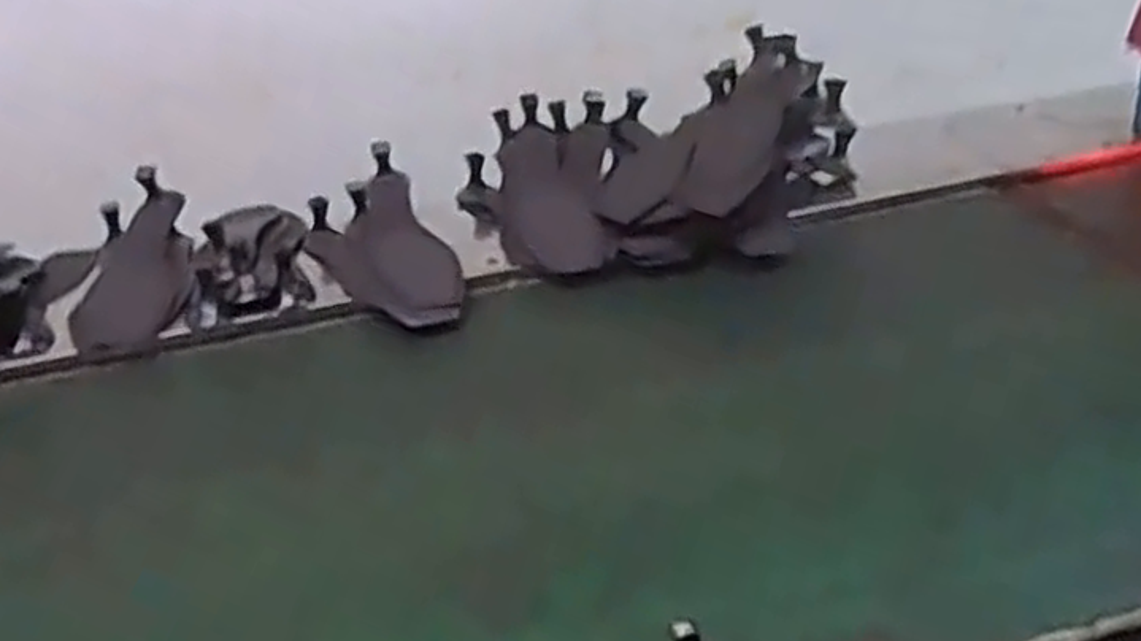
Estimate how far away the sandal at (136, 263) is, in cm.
112.8
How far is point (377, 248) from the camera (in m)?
1.077
